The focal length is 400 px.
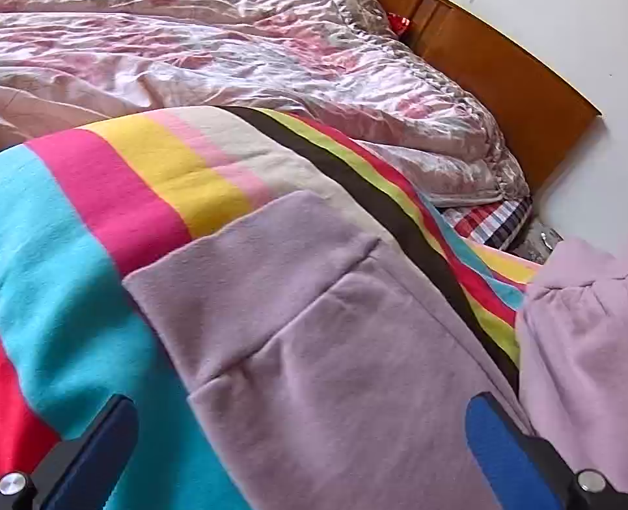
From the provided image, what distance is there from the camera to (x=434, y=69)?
4.458ft

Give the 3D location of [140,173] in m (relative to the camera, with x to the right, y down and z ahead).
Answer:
(-0.102, -0.050, 0.219)

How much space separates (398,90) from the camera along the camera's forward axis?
1178mm

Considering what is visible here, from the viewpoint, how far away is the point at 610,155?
1210 millimetres

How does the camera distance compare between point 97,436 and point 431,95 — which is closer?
point 97,436

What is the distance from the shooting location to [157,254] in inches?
7.24

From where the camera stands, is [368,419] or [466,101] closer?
[368,419]

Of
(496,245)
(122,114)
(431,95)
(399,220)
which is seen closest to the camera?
(399,220)

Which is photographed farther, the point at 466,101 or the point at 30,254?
the point at 466,101

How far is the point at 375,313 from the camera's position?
0.201 metres

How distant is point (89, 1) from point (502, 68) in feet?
4.643

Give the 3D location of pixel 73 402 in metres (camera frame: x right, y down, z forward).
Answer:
(-0.096, 0.057, 0.132)

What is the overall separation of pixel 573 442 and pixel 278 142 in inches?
11.97

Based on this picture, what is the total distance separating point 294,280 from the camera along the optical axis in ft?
0.643

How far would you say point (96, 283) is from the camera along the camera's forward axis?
16.1 centimetres

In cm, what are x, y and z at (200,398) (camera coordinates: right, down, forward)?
(-4.5, 5.6, 14.7)

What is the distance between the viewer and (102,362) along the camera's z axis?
5.72 inches

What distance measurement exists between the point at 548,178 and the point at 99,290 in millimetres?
1624

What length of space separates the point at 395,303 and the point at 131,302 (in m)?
0.132

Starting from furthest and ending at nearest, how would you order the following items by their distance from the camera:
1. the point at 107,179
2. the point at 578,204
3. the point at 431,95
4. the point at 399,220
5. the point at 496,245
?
the point at 578,204
the point at 431,95
the point at 496,245
the point at 399,220
the point at 107,179

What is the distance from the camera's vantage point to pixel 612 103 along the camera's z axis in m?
1.136

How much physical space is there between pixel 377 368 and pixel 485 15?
1.654 m

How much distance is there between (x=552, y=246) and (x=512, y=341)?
118.4cm
